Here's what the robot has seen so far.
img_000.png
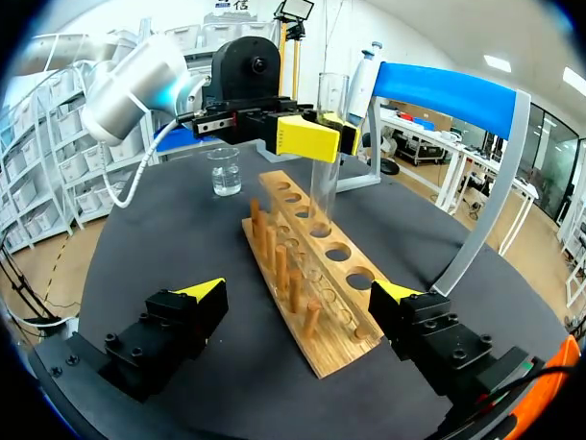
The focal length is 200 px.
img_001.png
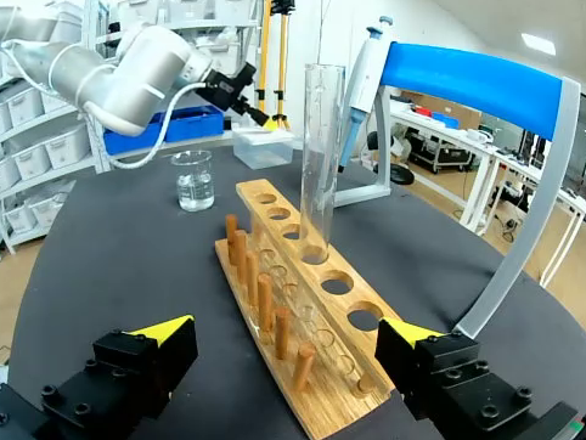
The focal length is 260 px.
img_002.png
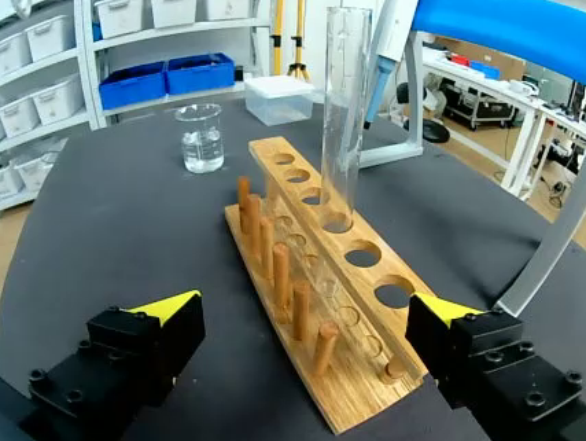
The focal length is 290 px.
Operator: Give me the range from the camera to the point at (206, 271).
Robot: Looks like 26 cm.
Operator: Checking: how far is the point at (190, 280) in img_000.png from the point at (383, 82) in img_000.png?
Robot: Best guess: 40 cm.
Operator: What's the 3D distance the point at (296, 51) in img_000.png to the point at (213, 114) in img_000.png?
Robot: Best guess: 200 cm.
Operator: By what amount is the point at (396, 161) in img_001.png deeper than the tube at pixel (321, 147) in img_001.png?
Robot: Looks like 210 cm.
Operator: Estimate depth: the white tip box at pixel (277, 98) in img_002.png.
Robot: Roughly 49 cm.
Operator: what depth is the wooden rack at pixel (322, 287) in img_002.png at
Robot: 22 cm from the camera.
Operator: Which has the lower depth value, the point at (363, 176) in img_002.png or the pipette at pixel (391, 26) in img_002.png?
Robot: The pipette at pixel (391, 26) in img_002.png is the nearer one.
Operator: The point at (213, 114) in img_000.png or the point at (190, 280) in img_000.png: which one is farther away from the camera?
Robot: The more distant is the point at (190, 280) in img_000.png.
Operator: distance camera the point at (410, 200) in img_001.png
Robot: The point at (410, 200) in img_001.png sits about 45 cm away.
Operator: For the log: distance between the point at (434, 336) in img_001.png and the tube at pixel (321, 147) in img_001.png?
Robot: About 10 cm.
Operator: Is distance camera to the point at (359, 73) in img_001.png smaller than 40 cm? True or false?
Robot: true
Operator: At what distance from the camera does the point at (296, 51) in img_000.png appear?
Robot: Somewhere near 145 cm.
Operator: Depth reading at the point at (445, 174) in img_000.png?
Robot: Roughly 260 cm.
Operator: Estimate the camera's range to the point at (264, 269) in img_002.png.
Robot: 23 cm from the camera.
